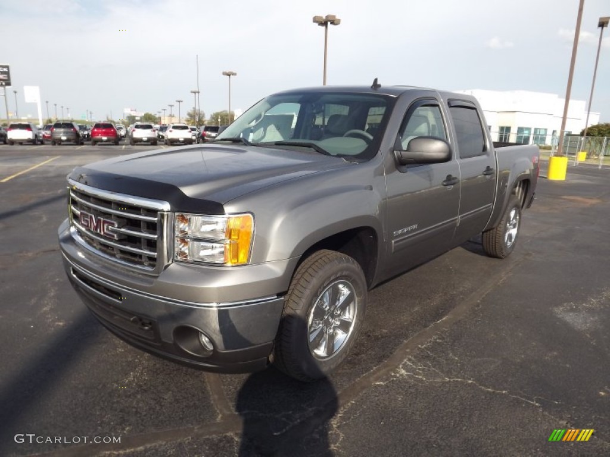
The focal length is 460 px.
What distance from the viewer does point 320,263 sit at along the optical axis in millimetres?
2779

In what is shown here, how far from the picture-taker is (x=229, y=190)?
2455 mm

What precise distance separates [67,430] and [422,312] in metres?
2.86

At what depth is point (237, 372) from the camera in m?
2.58

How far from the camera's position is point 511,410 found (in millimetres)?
2744

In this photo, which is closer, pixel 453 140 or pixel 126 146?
pixel 453 140

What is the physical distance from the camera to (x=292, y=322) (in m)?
2.60

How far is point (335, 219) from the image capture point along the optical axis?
2.77 metres

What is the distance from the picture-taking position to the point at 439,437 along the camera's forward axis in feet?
8.16

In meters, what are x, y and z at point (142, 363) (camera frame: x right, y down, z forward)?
(-1.11, 0.93, 3.18)

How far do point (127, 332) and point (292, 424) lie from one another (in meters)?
1.07

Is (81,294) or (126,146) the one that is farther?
(126,146)

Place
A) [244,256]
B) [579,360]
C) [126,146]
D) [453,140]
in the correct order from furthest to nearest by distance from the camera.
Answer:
[126,146], [453,140], [579,360], [244,256]

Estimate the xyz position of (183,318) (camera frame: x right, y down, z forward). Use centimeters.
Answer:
(-61, 46, 235)

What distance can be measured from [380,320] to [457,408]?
4.16 ft

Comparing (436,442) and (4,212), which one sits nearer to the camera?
(436,442)

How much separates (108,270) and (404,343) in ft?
7.12

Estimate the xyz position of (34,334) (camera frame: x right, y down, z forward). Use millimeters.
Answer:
(-2076, 817, 3568)

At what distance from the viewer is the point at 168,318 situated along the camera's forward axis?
238cm

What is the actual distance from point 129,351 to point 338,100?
2536 mm

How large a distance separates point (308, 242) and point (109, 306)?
120cm

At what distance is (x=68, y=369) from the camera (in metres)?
3.09

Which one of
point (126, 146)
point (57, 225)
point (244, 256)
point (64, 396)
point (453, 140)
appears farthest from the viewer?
point (126, 146)
